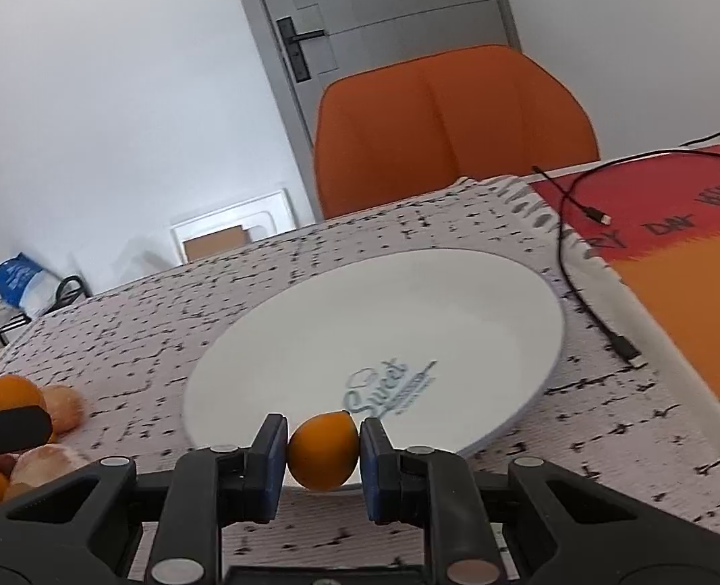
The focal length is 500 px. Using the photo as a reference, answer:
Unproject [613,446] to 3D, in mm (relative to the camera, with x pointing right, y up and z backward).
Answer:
(113, -66, -195)

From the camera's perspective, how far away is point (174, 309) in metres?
0.476

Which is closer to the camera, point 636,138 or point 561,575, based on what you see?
point 561,575

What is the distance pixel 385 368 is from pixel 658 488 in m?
0.167

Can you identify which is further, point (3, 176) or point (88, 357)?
point (3, 176)

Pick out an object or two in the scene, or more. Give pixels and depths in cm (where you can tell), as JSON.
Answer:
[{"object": "small kumquat", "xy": [323, 451], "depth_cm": 12.1}, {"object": "orange mat", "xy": [716, 281], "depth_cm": 28.1}, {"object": "black cable", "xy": [578, 296]}]

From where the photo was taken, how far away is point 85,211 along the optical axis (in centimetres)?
177.8

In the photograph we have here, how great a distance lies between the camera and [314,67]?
159.6 cm

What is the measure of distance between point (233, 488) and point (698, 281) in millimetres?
328

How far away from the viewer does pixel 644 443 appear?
18.9cm

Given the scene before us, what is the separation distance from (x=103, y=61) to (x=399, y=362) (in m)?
1.814

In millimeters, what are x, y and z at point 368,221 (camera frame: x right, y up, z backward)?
(9, 77, -546)

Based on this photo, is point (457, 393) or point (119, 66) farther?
point (119, 66)

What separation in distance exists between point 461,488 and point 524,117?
32.38 inches

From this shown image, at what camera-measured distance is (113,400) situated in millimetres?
351

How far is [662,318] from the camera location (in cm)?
27.0

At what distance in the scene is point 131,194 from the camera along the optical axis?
1.765 m

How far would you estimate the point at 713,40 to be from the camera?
642mm
